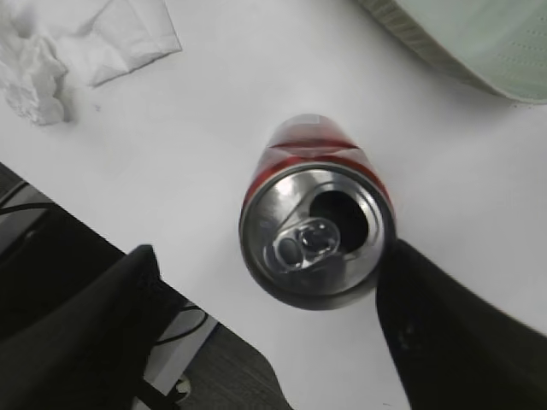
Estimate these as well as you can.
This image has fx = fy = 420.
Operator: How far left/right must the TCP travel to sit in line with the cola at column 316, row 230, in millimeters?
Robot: 15mm right.
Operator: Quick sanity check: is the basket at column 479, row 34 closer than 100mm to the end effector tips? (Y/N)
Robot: N.
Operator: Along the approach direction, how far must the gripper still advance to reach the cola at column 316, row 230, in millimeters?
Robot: 16mm.
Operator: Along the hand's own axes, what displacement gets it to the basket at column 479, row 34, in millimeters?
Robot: 125mm right, 53mm up, 159mm forward.
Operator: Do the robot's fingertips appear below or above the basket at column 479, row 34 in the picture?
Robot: Below.
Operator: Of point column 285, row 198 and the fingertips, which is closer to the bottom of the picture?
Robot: The fingertips.
